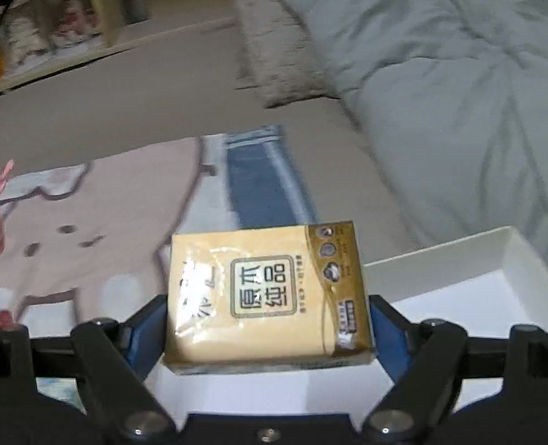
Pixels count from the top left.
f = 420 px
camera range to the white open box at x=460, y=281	32.9 centimeters
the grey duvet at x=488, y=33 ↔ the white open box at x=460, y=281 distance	32.2 centimeters
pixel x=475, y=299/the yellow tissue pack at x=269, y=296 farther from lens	pixel x=475, y=299
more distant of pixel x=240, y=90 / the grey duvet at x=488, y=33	pixel x=240, y=90
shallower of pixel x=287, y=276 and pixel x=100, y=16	pixel x=287, y=276
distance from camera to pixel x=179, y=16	108.5 centimeters
